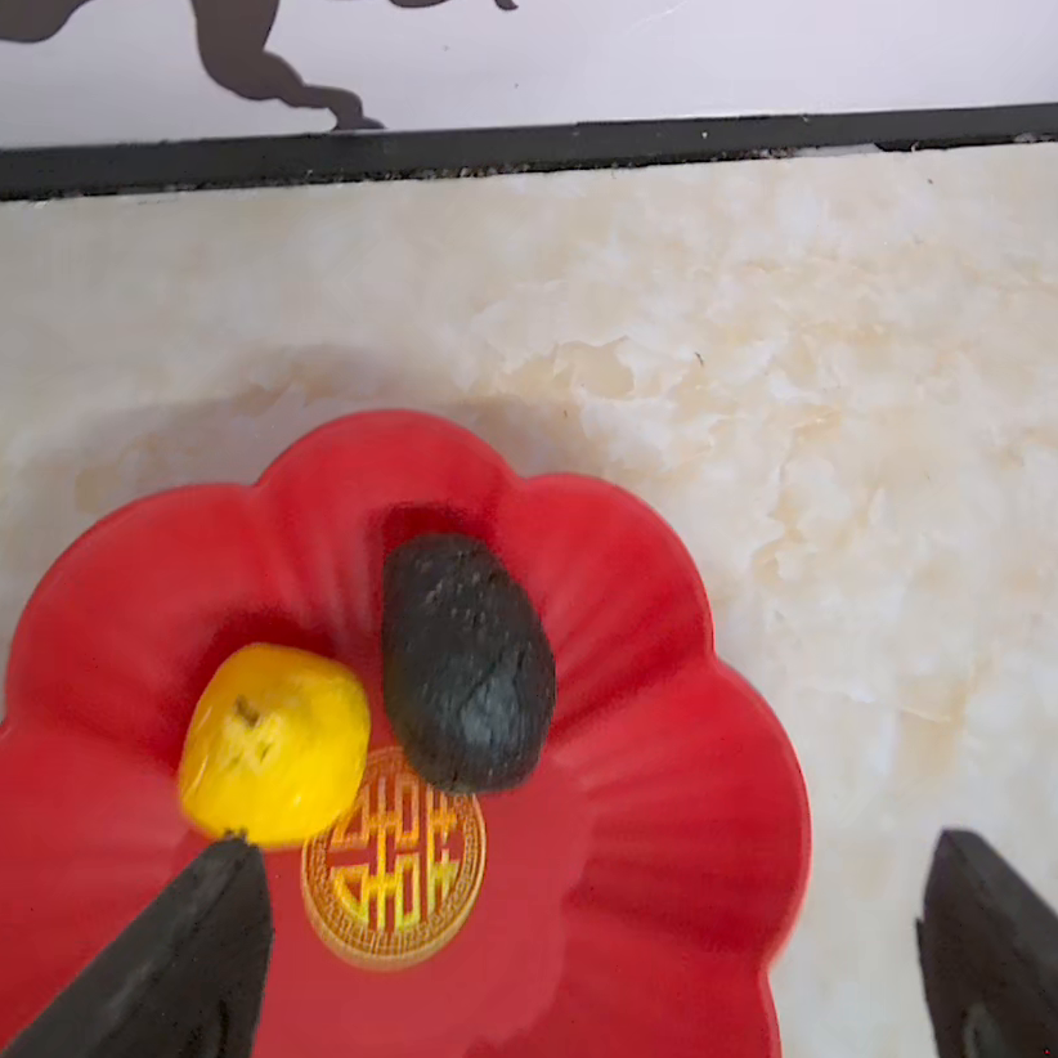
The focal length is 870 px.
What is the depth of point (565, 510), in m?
0.305
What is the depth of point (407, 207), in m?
0.389
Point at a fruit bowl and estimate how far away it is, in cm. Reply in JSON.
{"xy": [512, 1039], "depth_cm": 27.7}
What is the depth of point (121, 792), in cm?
25.9
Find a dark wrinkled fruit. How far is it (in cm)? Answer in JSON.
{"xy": [470, 685], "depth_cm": 26.4}
